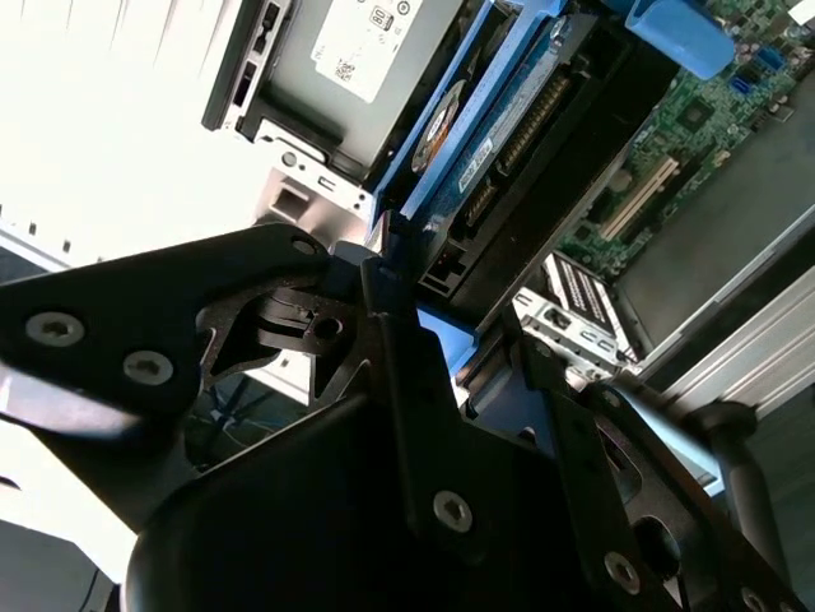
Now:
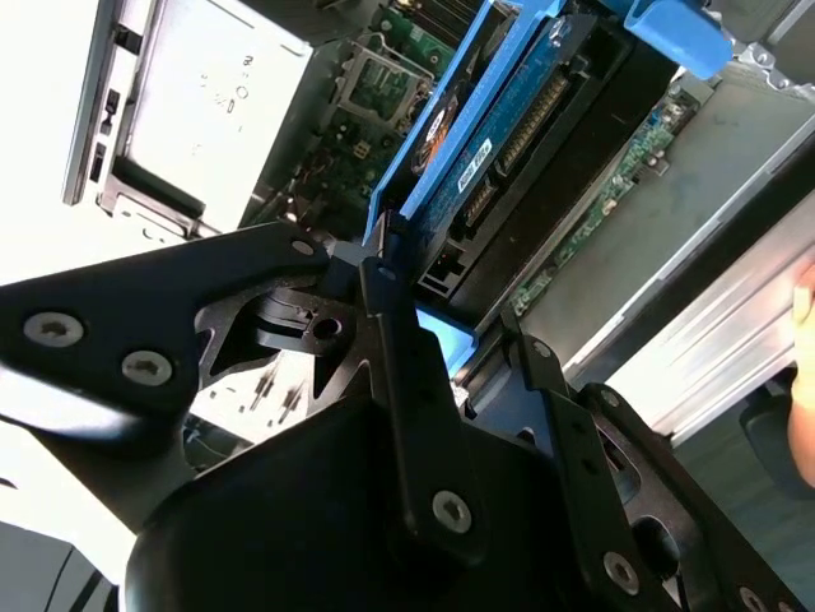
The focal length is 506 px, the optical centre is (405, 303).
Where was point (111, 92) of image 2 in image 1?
[271, 6]
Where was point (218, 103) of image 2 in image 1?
[376, 20]
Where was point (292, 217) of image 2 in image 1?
hidden
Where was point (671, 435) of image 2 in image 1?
[757, 406]
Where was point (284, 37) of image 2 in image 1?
out of view
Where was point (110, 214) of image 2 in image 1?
[250, 140]
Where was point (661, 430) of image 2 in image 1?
[748, 400]
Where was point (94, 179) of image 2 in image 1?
[238, 102]
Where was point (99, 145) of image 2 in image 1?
[249, 65]
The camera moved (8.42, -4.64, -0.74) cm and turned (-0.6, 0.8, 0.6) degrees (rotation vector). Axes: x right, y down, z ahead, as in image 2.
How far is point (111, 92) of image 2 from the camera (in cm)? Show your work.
In image 1: (271, 6)
Lens distortion: small
Without the rotation = (271, 6) rotated by (0.6, -0.8, -0.6) degrees = (259, -1)
Parallax in x = 259 - 111 = 148 px
Pixels from centre = 259 - 405 = -146 px
Depth = (focal length × move right - pixels from centre × move ahead) / parallax = (506 × 8.42 - (-146) × (-0.74)) / 148 = (4260.52 - 108.04) / 148 = 4152.48 / 148 = 28.1 cm
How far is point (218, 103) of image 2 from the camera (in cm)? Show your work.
In image 1: (376, 20)
Lens distortion: small
Without the rotation = (376, 20) rotated by (0.6, -0.8, -0.6) degrees = (366, 13)
Parallax in x = 366 - 218 = 148 px
Pixels from centre = 366 - 405 = -39 px
Depth = (focal length × move right - pixels from centre × move ahead) / parallax = (506 × 8.42 - (-39) × (-0.74)) / 148 = (4260.52 - 28.86) / 148 = 4231.66 / 148 = 28.6 cm
